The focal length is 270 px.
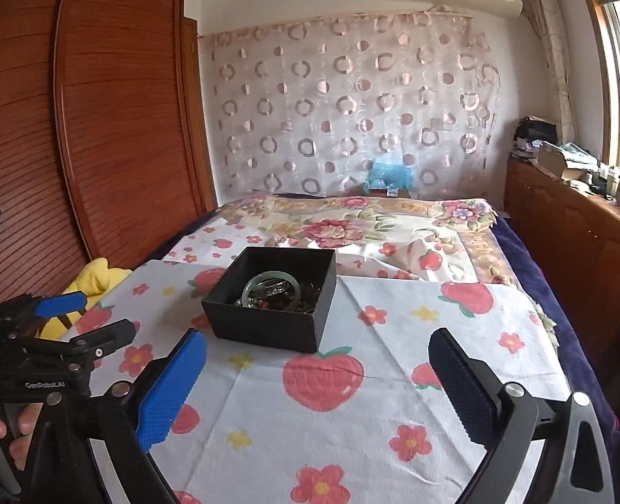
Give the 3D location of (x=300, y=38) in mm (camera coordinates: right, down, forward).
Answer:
(-87, -1608, 1599)

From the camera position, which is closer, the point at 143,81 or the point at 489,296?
the point at 489,296

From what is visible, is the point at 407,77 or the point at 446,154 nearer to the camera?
the point at 407,77

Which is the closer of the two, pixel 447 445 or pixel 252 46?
pixel 447 445

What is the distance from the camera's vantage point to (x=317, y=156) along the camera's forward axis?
204.3 centimetres

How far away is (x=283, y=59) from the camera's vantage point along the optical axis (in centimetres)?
171.2

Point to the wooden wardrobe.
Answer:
[74, 133]

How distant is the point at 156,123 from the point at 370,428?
4.256ft

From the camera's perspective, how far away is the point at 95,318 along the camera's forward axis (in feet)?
1.107

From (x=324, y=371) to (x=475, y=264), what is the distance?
2.697ft

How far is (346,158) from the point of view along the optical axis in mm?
2007

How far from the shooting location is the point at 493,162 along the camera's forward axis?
168.5 cm

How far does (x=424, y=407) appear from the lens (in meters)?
0.200

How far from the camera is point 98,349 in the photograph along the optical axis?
0.123 metres

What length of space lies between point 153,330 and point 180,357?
0.954 ft

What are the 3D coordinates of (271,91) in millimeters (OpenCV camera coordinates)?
(-308, -1248, 1854)

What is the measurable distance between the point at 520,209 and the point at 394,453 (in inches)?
79.89

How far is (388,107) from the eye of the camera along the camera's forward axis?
1748 millimetres

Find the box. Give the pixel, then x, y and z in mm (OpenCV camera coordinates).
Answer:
(266, 325), at (-44, 73, 267)
